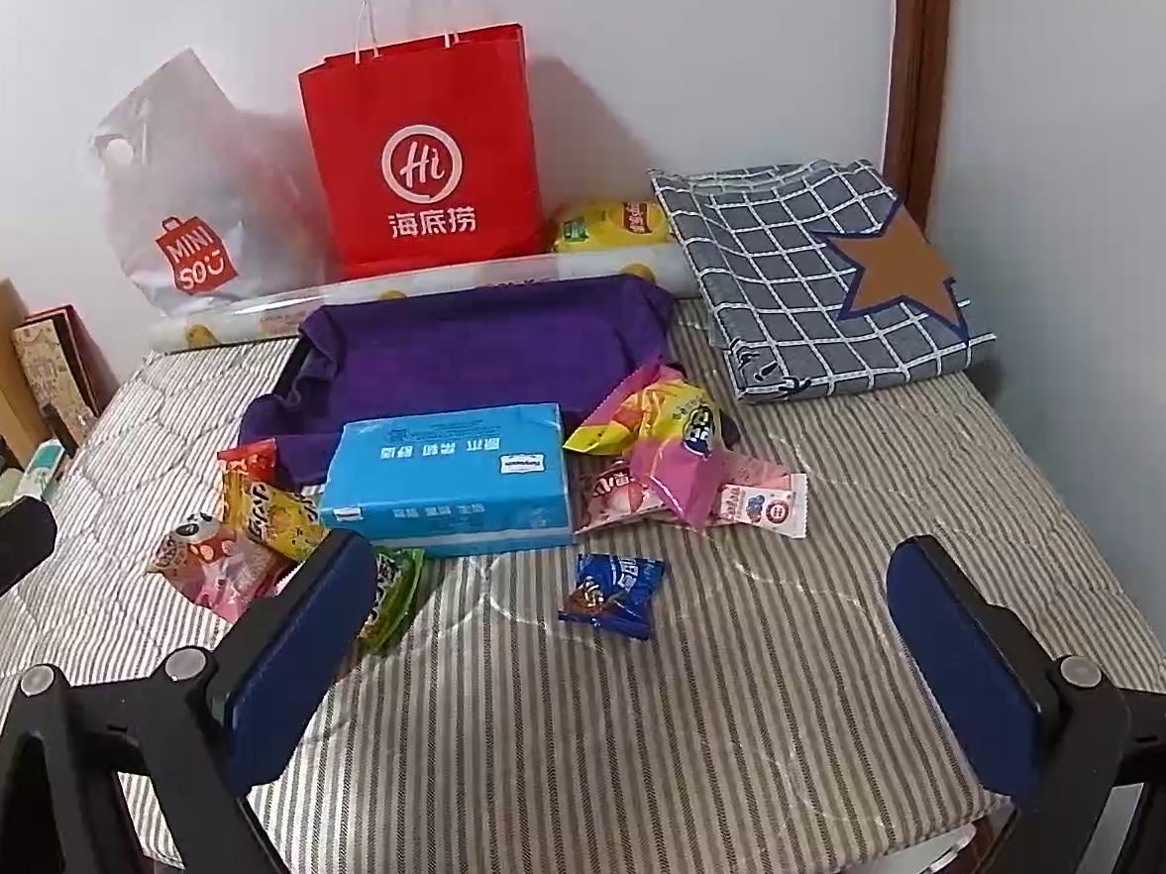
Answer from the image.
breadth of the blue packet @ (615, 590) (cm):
4.5
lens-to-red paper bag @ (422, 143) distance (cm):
55.3
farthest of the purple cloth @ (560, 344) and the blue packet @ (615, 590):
purple cloth
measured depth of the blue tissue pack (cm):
34.7
